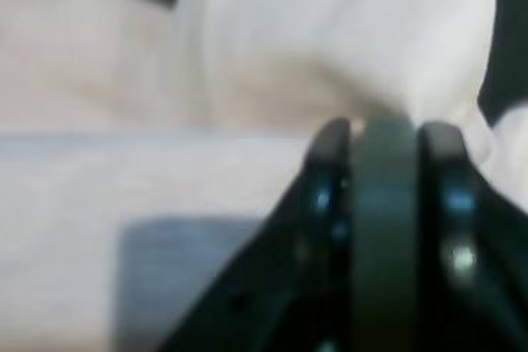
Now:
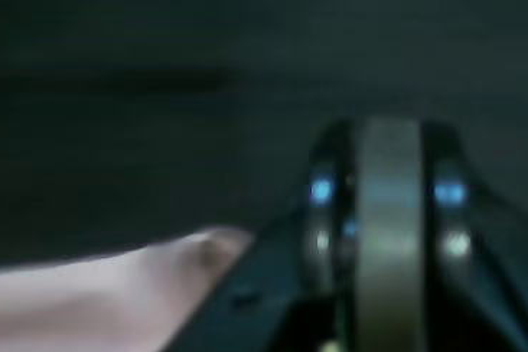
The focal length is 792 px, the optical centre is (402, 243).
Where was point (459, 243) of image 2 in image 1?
on the gripper
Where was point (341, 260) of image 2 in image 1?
on the gripper
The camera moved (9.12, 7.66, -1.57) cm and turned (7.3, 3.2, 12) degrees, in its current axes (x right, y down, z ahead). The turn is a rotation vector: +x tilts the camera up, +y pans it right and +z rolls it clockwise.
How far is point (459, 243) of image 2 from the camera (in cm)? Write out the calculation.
In image 1: it moves with the camera, so can't triangulate
Estimated depth ≈ 9.2 cm
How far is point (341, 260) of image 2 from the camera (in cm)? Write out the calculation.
In image 1: it moves with the camera, so can't triangulate
Estimated depth ≈ 9.2 cm
